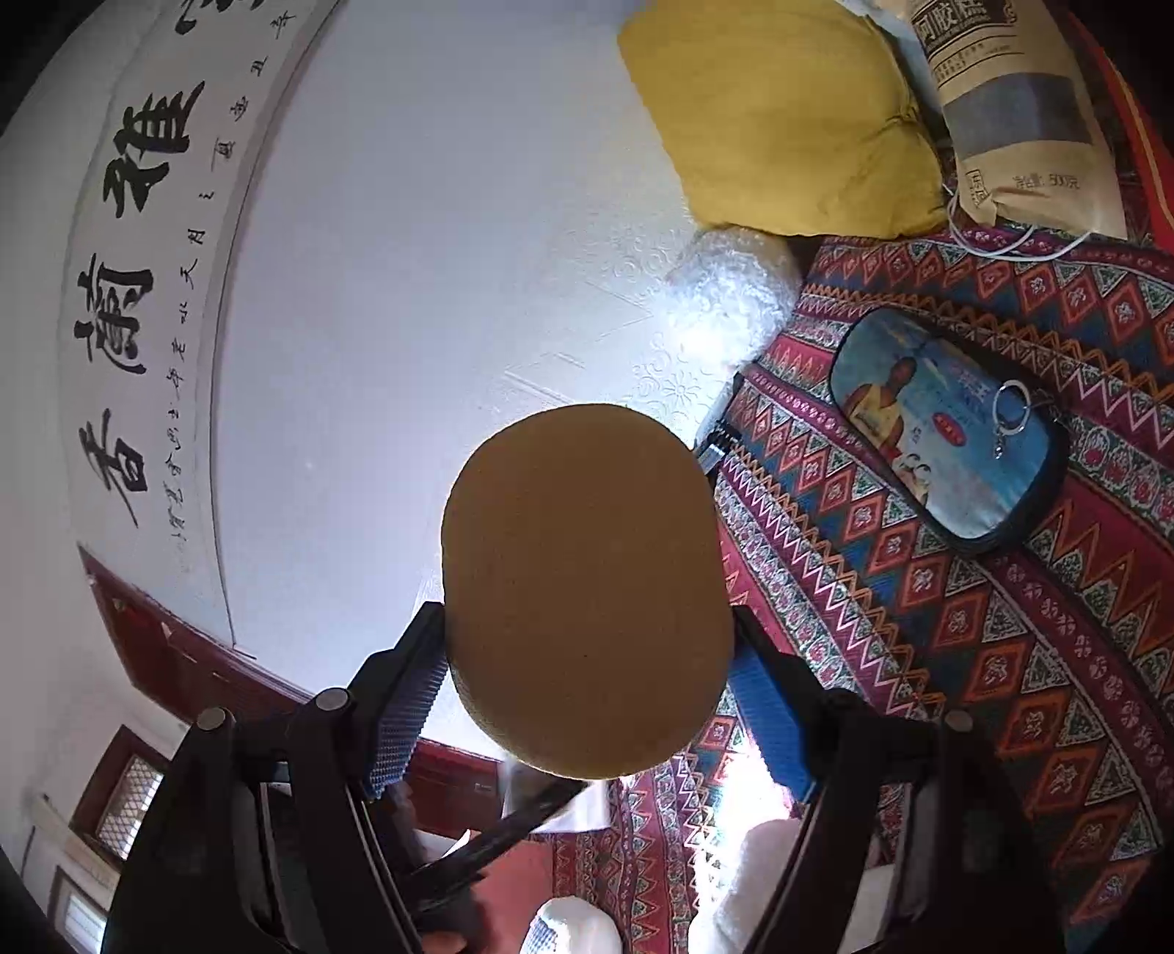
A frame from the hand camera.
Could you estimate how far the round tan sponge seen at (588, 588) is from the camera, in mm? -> About 96 mm.
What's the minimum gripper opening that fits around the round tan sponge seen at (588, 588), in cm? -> Looks like 6.5 cm.
